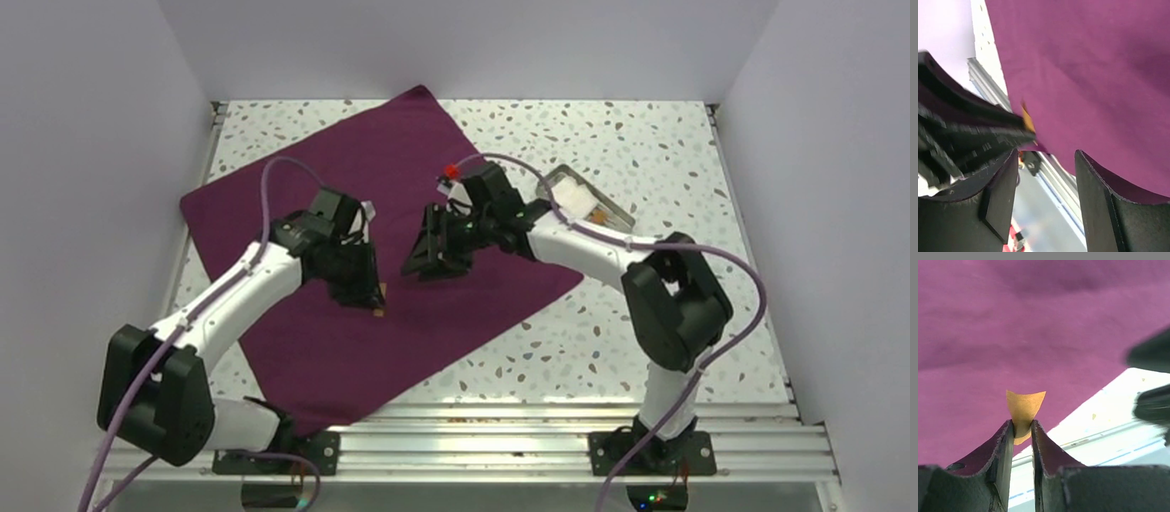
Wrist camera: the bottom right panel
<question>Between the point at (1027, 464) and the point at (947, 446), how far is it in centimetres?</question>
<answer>Approx. 13.4 centimeters</answer>
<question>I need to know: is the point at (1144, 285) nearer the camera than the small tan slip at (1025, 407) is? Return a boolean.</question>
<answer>False</answer>
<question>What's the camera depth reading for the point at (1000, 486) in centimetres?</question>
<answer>Approx. 7.3 centimeters</answer>
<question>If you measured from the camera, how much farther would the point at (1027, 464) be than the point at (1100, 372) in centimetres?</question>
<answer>Approx. 4.2 centimeters</answer>
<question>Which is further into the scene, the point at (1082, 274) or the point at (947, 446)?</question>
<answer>The point at (947, 446)</answer>
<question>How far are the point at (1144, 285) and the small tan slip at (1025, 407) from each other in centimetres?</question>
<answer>Approx. 20.8 centimeters</answer>
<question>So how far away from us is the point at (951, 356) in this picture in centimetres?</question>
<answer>Approx. 18.6 centimeters</answer>
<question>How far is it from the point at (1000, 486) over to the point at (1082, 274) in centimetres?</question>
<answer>Approx. 19.8 centimeters</answer>
